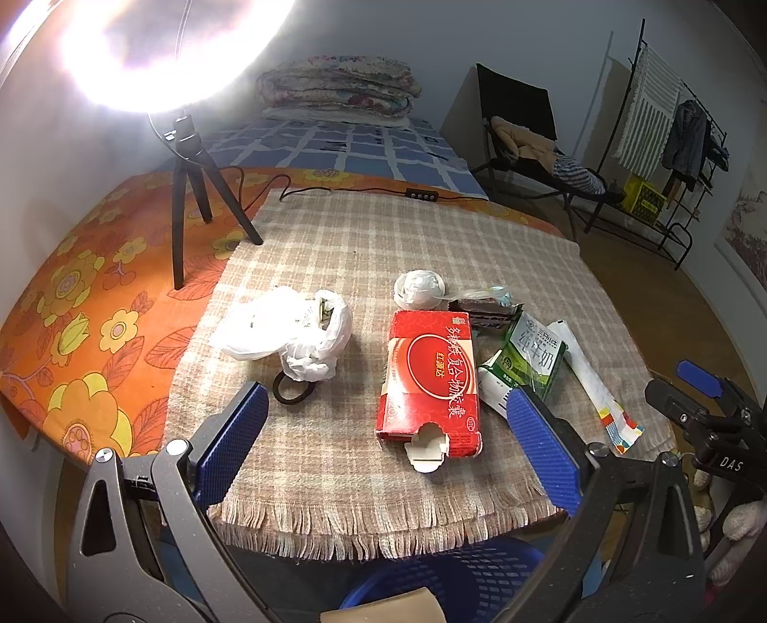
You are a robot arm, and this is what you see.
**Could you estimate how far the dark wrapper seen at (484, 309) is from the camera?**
30.0cm.

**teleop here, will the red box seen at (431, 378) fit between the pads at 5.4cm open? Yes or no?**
No.

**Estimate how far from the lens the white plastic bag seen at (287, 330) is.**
23.6cm.

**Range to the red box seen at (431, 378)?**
24.1cm.

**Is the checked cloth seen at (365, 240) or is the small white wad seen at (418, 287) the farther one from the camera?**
The checked cloth.

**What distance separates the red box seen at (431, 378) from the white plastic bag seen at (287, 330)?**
12.6cm.

